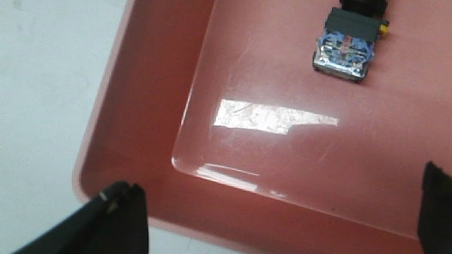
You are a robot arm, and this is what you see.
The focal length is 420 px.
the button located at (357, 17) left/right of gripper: right
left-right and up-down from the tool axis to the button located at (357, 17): right by 5.0 cm, up by 2.2 cm
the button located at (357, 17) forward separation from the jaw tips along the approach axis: 17.2 cm
